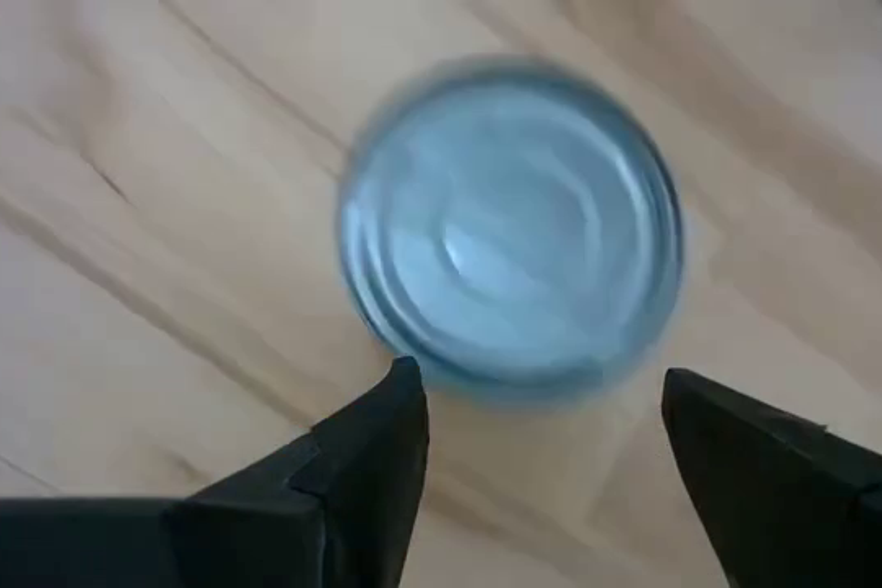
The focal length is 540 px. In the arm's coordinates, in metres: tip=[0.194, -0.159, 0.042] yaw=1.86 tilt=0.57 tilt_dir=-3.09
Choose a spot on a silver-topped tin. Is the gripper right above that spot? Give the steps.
Silver-topped tin: at (510, 245)
Going straight down, the gripper lands at: (518, 391)
Error right in the picture: about -0.005 m
Error up in the picture: about 0.039 m
Picture right, in the arm's axes = (cos(yaw), sin(yaw)) = (cos(1.86), sin(1.86)) = (-0.285, 0.958)
Picture up, in the arm's axes = (-sin(yaw), cos(yaw)) = (-0.958, -0.285)
Move = error right * picture right + error up * picture up = -0.005 * (-0.285, 0.958) + 0.039 * (-0.958, -0.285) = (-0.036, -0.016) m
New position = tip + move = (0.194, -0.159) + (-0.036, -0.016) = (0.158, -0.175) m
Distance to move = sqrt((-0.036)^2 + (-0.016)^2) = 0.039 m
Lined up (within 0.02 m)? 0.039 >= 0.02, so no
